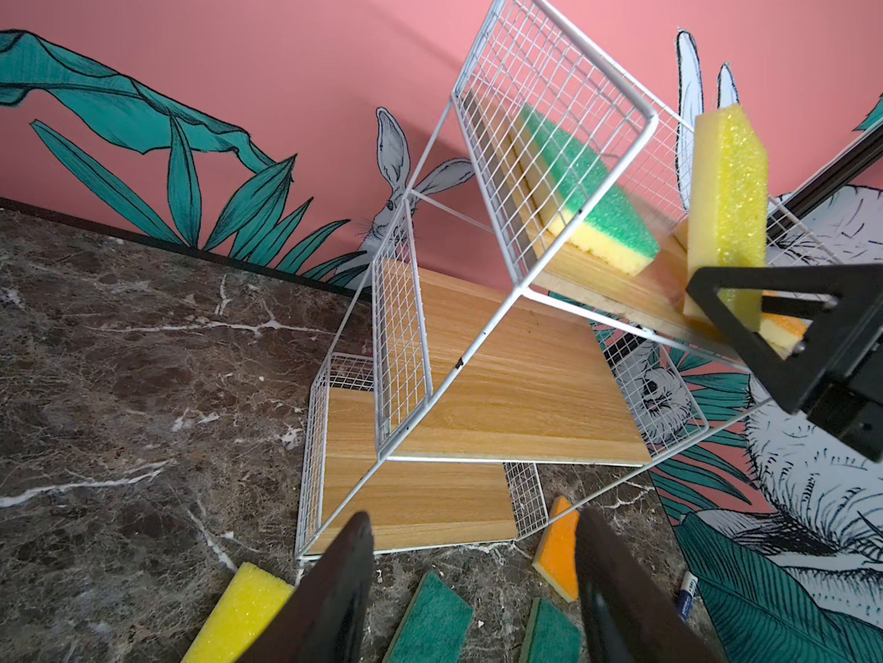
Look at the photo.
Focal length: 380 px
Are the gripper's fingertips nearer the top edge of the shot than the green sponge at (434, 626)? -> Yes.
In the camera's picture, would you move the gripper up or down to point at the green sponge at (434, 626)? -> Move down in the image.
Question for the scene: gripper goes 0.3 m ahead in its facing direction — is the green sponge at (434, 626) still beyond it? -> no
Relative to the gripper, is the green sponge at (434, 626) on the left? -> yes
